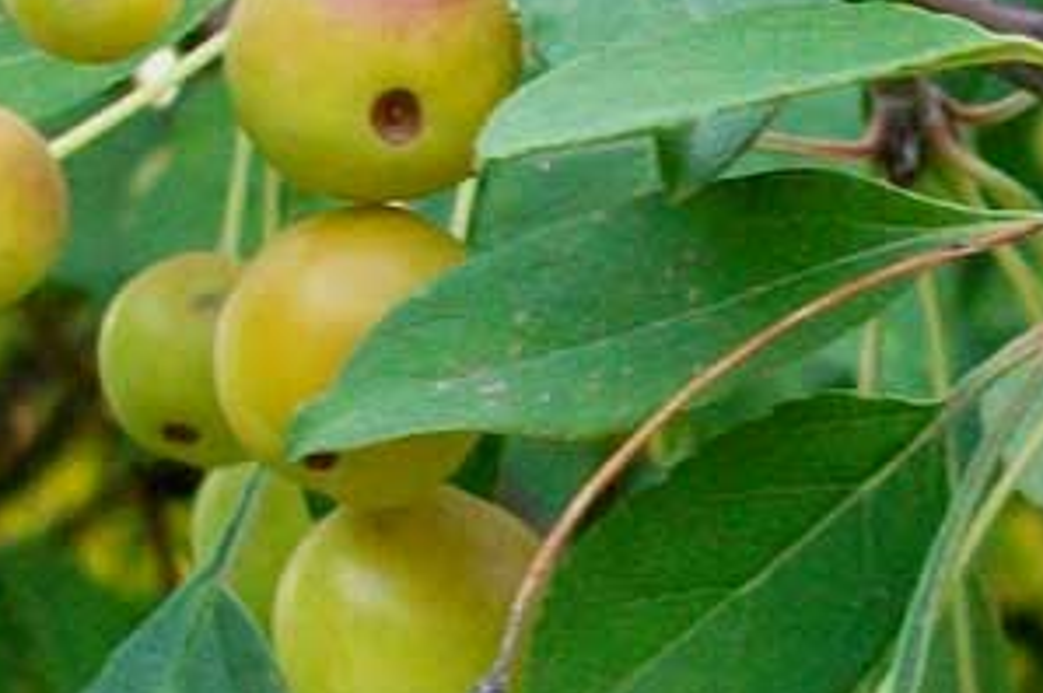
Could you estimate how far the green leaf at column 628, row 306 is from the camera? Answer: 29.1 cm.
